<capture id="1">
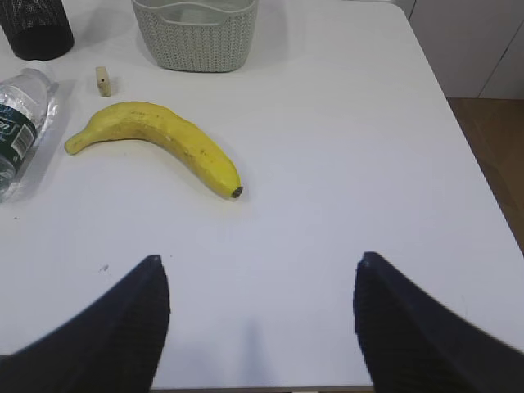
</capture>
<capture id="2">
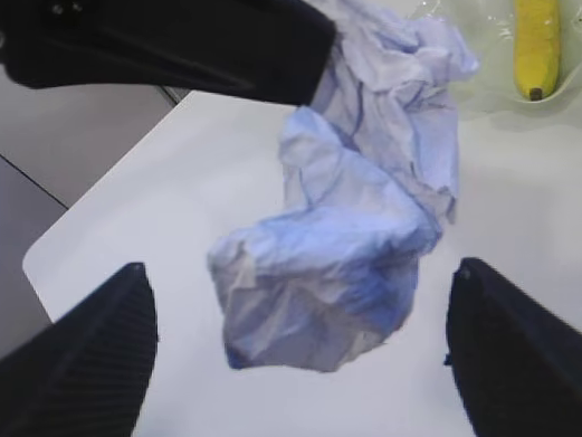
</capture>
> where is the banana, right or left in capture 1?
left
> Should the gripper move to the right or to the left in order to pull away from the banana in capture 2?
left
